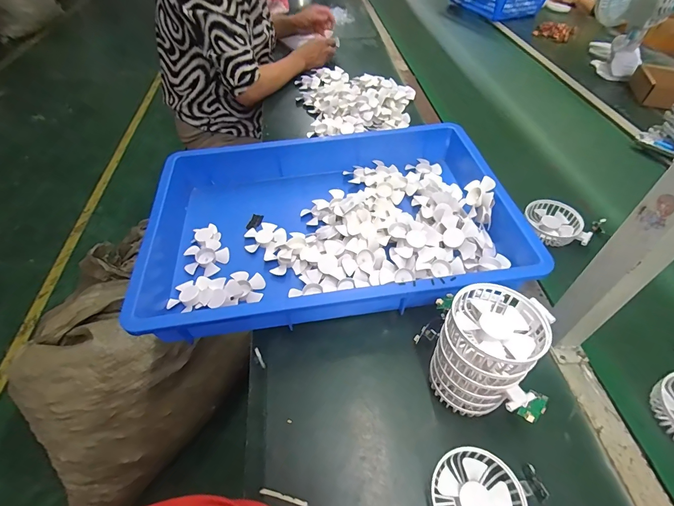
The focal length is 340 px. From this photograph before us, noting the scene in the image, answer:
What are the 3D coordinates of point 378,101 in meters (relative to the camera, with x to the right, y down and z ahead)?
(0.096, -0.350, 0.792)

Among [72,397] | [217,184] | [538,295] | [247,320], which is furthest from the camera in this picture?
[72,397]

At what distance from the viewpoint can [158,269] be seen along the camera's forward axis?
548 mm

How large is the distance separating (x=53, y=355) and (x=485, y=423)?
0.886 metres

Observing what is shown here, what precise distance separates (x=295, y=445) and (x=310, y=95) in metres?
0.787

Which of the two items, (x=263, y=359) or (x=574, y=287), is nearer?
(x=574, y=287)

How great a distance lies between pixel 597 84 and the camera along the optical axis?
0.915m

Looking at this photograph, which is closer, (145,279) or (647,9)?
(145,279)

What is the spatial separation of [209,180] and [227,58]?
352 mm

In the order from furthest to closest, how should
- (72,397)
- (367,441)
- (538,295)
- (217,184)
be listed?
(72,397), (217,184), (538,295), (367,441)

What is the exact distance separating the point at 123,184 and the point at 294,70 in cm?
121.0

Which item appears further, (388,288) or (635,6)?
(635,6)

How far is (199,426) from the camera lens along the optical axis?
0.946 meters

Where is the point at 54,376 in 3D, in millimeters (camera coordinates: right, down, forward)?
(-627, 274, 760)

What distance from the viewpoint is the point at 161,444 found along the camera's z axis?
34.13 inches

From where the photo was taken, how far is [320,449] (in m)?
0.401

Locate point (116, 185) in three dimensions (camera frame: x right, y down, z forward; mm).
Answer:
(-1084, -330, 1686)

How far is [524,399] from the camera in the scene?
1.075 feet

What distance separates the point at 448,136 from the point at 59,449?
1.126 metres

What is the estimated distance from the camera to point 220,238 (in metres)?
0.589

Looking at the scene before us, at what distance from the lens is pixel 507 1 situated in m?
1.184

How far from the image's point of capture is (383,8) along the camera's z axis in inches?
51.10

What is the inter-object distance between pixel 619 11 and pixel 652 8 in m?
0.060
